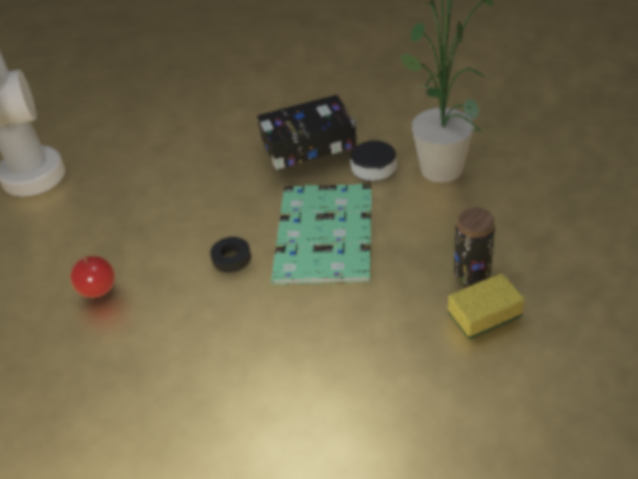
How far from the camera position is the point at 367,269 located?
125.5 centimetres

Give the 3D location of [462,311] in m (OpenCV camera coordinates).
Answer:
(0.213, 0.107, 1.133)

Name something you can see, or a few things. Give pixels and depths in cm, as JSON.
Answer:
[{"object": "box", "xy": [308, 131], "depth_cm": 145.8}, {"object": "jar", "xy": [473, 246], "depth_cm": 115.6}, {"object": "book", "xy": [323, 235], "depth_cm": 132.2}, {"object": "can", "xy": [373, 159], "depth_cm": 141.9}]

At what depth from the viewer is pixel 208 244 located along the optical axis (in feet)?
4.423

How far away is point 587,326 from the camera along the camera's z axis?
44.83 inches

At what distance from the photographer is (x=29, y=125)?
4.744ft

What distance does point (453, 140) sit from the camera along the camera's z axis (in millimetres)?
1336

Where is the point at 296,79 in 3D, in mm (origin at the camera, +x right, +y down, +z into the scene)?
(-48, -346, 1700)

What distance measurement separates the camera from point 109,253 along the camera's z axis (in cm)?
135.5

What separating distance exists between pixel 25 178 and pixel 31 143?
0.219 feet

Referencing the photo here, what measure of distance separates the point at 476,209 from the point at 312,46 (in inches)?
30.80

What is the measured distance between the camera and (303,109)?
1509 mm

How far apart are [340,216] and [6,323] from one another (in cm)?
56.5

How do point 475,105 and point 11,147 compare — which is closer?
point 475,105

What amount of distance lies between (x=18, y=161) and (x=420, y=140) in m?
0.731

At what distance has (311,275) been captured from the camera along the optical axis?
1258mm
